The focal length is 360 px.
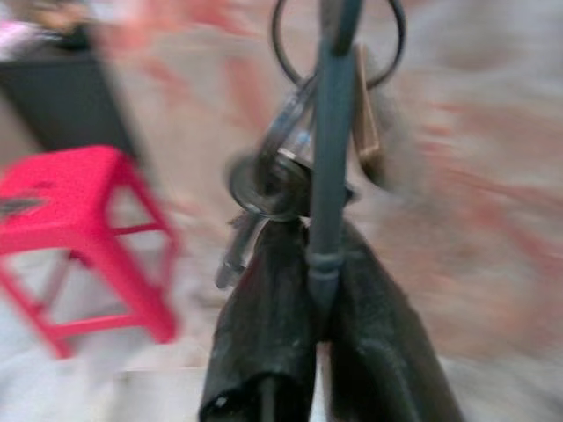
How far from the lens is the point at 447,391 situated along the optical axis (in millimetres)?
64

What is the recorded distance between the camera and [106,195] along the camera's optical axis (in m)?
0.814

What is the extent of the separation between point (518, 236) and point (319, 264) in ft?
1.605

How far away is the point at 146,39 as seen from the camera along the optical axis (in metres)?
0.309

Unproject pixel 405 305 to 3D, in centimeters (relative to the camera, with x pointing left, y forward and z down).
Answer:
(-2.3, 6.5, 1.9)

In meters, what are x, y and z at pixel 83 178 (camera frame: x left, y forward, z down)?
(0.445, 0.790, -0.059)

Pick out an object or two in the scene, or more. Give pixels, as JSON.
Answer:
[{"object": "round ring", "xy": [339, 36]}]

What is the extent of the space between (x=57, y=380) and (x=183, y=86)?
89.1 cm

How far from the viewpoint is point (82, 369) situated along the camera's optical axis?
88.1cm

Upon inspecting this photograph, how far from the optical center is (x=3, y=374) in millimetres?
891

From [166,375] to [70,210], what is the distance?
455 mm

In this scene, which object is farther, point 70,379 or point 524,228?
point 70,379

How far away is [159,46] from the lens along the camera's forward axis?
1.024 feet

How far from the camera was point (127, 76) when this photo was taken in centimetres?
33.1

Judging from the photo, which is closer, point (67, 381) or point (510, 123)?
point (510, 123)

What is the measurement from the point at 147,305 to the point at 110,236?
199 mm

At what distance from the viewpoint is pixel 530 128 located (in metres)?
0.349

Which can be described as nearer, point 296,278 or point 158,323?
point 296,278
